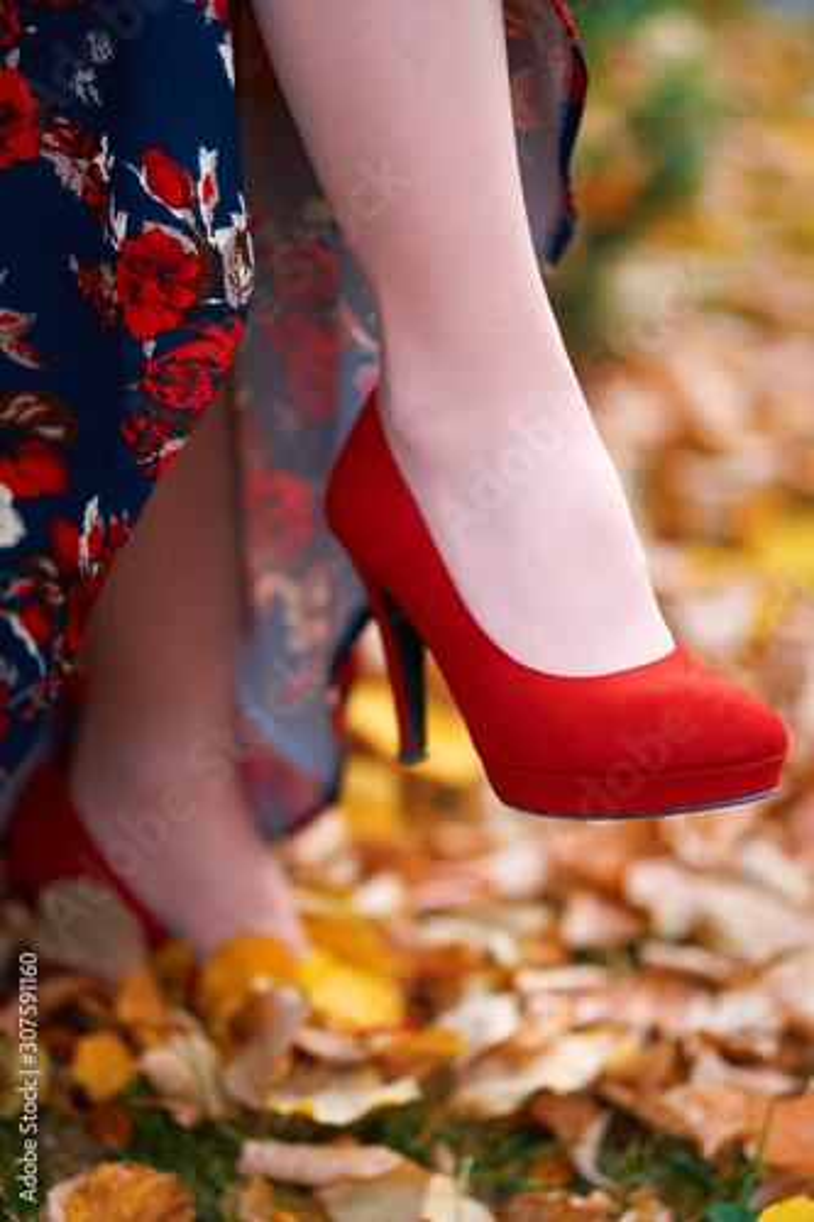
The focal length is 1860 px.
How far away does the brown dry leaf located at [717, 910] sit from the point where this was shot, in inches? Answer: It's about 35.7 in away.
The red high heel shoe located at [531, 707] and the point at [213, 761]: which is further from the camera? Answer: I think the point at [213, 761].
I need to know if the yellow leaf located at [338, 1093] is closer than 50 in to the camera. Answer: yes
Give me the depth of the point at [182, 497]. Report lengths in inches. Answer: Somewhere near 31.3 in.
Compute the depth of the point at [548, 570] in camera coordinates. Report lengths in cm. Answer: Depth: 70.6 cm.
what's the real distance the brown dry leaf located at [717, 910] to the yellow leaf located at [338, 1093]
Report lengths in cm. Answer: ~23.9 cm
